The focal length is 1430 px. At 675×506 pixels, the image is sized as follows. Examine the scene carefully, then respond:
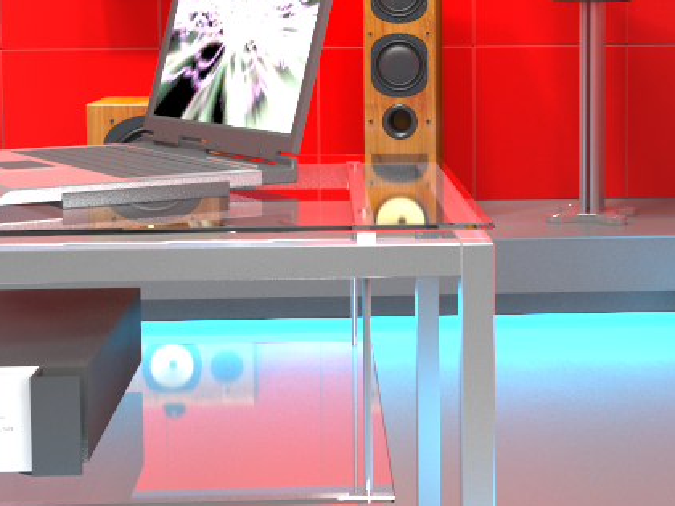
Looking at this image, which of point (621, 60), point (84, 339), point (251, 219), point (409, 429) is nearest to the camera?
point (251, 219)

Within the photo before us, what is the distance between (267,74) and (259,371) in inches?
12.9

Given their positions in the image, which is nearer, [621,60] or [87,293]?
[87,293]

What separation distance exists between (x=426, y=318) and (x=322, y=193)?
396mm

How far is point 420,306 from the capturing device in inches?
63.2

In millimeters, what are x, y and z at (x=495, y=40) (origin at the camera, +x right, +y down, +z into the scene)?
(508, -680, 4519)

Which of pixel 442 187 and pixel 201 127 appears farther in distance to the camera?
pixel 201 127

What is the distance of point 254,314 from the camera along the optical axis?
4.06 metres

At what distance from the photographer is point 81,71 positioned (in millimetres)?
4525

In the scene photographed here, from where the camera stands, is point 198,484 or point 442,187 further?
point 442,187

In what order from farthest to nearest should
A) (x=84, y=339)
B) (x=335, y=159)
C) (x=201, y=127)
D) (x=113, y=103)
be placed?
(x=113, y=103) → (x=335, y=159) → (x=201, y=127) → (x=84, y=339)

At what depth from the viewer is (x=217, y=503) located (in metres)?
1.10

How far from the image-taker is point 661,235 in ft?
12.5

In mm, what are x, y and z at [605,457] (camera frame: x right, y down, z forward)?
(514, 389, 2760)

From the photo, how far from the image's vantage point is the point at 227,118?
54.9 inches

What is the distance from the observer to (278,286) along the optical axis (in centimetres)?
384

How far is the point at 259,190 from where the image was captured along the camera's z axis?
1279 millimetres

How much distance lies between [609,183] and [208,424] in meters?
3.46

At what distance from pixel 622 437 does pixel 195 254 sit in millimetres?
1974

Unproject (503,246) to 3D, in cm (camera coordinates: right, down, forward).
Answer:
(45, -2, 383)

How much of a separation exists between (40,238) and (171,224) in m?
2.93

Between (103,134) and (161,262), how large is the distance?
2948 millimetres

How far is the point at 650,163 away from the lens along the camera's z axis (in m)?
4.59
